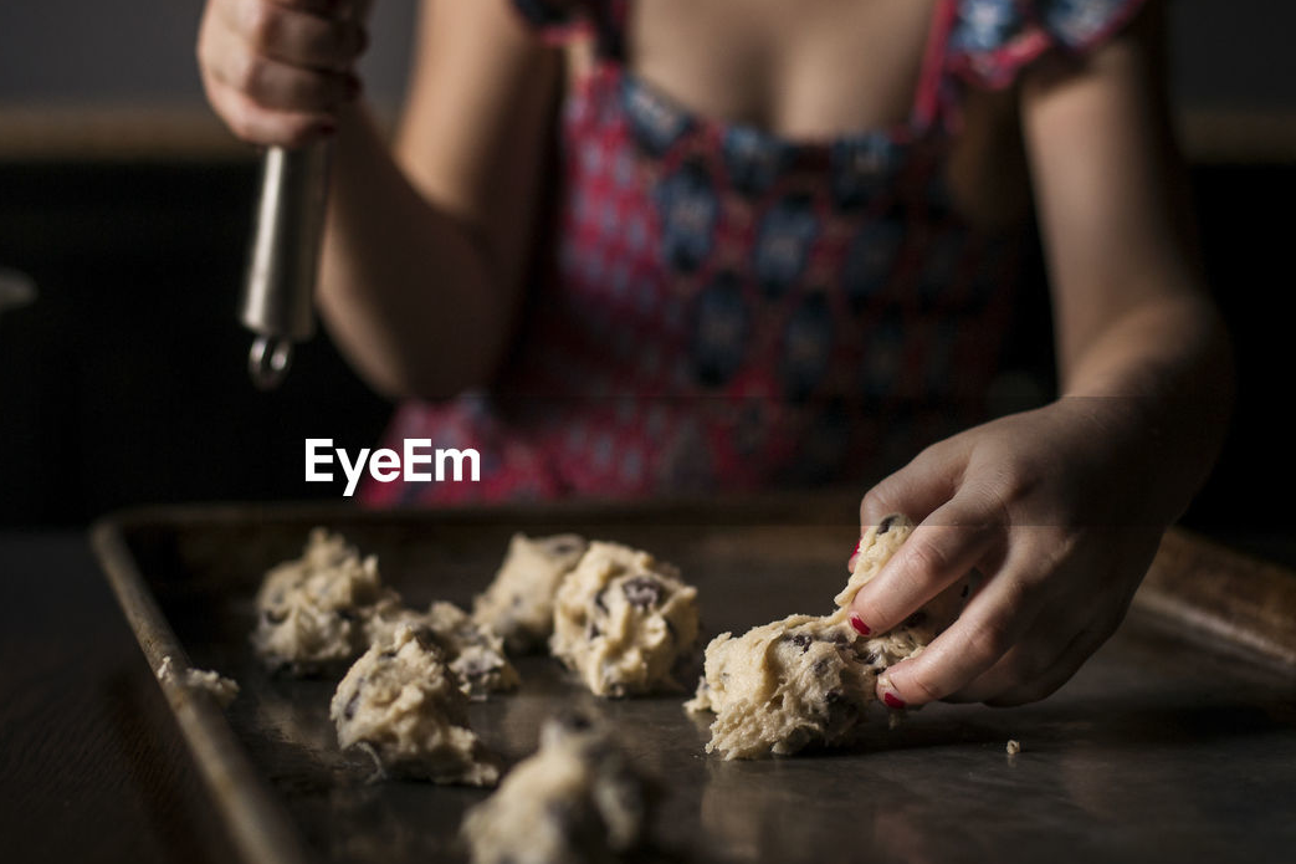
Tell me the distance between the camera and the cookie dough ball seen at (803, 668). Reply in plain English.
Looks like 22 in.
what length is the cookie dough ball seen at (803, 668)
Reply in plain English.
Roughly 3 in at its longest.
